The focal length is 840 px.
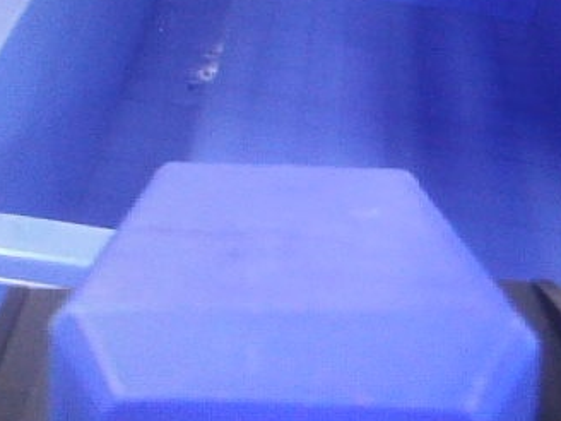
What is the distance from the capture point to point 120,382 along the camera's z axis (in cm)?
6.7

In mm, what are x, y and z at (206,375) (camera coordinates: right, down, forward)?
(-6, 13, 68)

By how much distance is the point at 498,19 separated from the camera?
66.8 cm

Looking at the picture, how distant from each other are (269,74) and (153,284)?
20.56 inches

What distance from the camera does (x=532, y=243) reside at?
0.506 meters

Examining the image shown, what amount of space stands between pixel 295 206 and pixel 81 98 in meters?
0.379

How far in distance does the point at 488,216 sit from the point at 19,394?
459mm

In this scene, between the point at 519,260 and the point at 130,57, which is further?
the point at 130,57

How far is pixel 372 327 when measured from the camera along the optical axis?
2.87 inches

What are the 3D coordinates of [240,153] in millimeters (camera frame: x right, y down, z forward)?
(-25, -36, 530)

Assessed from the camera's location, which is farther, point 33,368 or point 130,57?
point 130,57

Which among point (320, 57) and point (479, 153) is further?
point (320, 57)

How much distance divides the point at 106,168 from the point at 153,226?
1.386 ft

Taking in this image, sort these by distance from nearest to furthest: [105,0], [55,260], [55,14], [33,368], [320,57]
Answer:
1. [33,368]
2. [55,260]
3. [55,14]
4. [105,0]
5. [320,57]

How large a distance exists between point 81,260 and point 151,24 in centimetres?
37.5

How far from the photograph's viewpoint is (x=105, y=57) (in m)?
0.495

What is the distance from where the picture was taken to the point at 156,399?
66 millimetres

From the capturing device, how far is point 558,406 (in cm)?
8.8

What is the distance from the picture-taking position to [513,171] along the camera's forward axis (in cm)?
54.8

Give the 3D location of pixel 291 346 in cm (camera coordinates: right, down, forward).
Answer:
(0.1, 1.1, 7.1)

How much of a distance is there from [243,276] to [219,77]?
510 mm

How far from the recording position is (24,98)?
0.368 metres

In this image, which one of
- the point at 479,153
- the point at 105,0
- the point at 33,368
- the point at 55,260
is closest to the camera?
the point at 33,368
